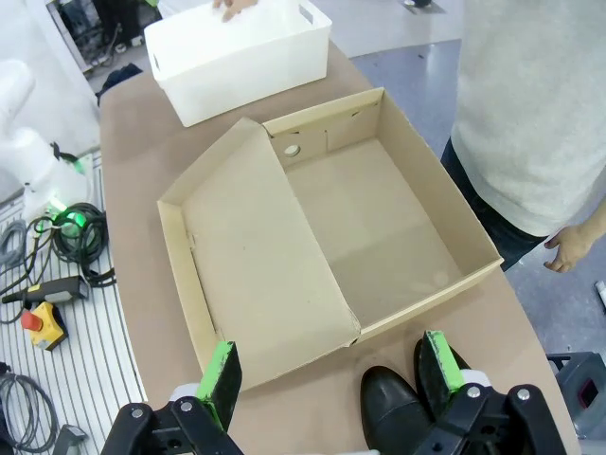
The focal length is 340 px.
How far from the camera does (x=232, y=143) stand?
50.0 centimetres

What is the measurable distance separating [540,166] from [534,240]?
24.6cm

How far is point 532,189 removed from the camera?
477 millimetres

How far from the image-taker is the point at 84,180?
0.749 metres

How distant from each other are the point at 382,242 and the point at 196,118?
1.445 ft

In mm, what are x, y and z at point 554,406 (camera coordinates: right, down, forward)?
(408, 276, 395)

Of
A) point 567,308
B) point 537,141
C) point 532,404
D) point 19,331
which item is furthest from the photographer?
point 567,308

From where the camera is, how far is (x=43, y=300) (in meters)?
0.604

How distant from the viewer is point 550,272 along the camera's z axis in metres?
1.358

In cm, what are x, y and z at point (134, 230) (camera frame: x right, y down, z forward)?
(-30.2, -0.8, 57.0)

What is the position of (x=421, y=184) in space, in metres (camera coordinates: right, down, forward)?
(0.193, -0.082, 0.525)

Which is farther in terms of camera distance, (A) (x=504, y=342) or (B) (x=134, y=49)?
(B) (x=134, y=49)

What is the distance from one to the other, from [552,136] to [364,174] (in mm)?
323

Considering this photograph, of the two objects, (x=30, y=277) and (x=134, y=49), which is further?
(x=134, y=49)

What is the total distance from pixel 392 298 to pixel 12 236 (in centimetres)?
98.0

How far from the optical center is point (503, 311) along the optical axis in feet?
1.546

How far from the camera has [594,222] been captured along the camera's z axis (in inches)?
19.37

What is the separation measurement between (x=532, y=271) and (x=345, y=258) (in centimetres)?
134.1

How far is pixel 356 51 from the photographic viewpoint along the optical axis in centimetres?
218.5

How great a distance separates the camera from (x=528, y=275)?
1364mm

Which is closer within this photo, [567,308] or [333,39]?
[567,308]

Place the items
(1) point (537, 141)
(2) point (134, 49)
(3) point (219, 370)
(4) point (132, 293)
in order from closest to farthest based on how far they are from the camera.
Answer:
(3) point (219, 370) → (1) point (537, 141) → (4) point (132, 293) → (2) point (134, 49)

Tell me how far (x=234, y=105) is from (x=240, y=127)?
0.714 feet
